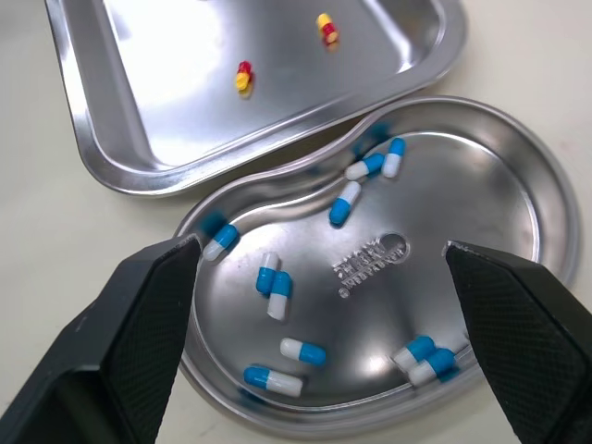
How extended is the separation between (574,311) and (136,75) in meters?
0.247

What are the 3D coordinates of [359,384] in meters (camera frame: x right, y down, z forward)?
(0.026, 0.066, 0.148)

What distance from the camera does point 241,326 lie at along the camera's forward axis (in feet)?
0.527

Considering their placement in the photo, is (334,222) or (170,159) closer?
(334,222)

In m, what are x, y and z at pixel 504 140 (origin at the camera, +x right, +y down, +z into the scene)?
(0.096, -0.039, 0.165)

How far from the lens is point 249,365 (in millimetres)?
154

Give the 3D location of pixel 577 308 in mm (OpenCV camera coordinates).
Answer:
(51, 15, 64)

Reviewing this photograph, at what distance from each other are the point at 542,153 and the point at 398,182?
0.201ft

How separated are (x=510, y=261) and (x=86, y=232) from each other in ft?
0.634

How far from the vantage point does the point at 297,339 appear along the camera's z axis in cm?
15.7

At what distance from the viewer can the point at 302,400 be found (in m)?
0.147

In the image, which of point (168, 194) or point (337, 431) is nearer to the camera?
point (337, 431)

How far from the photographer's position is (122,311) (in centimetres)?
6.2

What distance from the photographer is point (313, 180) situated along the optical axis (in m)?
0.175

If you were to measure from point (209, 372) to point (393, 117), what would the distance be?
13.9 cm

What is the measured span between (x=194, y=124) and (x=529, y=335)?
191 mm

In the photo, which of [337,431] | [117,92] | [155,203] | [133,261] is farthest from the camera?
[117,92]

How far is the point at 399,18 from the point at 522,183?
12.1 centimetres

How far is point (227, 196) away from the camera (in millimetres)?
163

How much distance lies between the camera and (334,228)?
0.567 ft

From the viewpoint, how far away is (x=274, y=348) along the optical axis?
157 mm

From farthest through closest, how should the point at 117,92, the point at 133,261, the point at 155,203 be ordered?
the point at 117,92 > the point at 155,203 > the point at 133,261

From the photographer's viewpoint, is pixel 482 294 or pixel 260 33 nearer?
pixel 482 294
